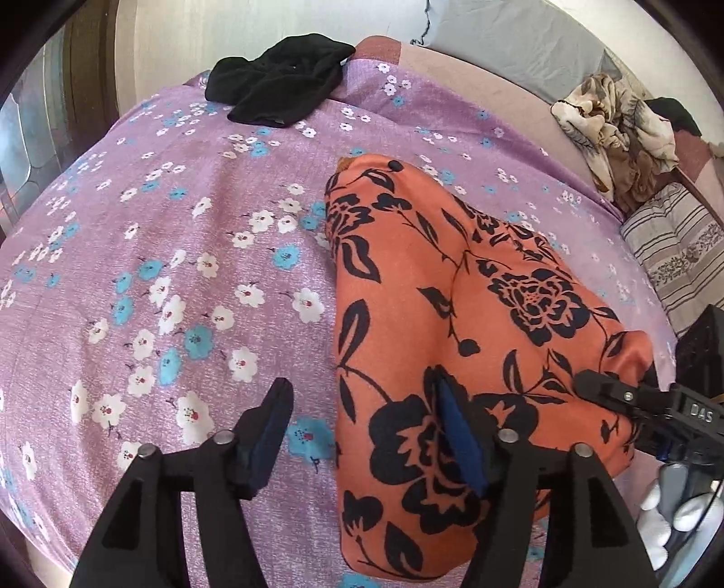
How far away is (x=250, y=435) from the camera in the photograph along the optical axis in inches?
2.91

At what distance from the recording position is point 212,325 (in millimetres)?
152

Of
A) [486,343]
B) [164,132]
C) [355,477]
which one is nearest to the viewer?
[355,477]

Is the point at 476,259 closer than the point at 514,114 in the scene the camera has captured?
Yes

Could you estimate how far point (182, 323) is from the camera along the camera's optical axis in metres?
0.15

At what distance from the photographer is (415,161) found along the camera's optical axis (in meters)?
0.35

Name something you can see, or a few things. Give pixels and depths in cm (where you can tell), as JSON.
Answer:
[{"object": "purple floral bedsheet", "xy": [181, 253], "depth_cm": 17.5}, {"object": "crumpled beige cloth", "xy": [620, 122]}, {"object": "grey pillow", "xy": [521, 45]}, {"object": "black garment", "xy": [281, 91], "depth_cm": 34.7}, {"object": "striped cushion", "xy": [679, 253]}]

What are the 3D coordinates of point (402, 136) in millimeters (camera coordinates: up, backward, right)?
(293, -398, 69)

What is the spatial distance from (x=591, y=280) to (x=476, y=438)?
402 mm

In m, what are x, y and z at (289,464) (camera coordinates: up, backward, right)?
(-0.076, -0.119, -0.035)

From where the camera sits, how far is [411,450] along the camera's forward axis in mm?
83

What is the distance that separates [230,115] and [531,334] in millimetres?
490

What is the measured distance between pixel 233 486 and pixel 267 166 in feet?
1.01

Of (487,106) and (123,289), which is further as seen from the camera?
(487,106)

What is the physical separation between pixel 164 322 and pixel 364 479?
146 mm

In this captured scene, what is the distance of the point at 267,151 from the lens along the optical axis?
0.962ft

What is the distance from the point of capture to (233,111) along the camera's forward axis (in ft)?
1.07

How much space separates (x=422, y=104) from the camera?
16.88 inches
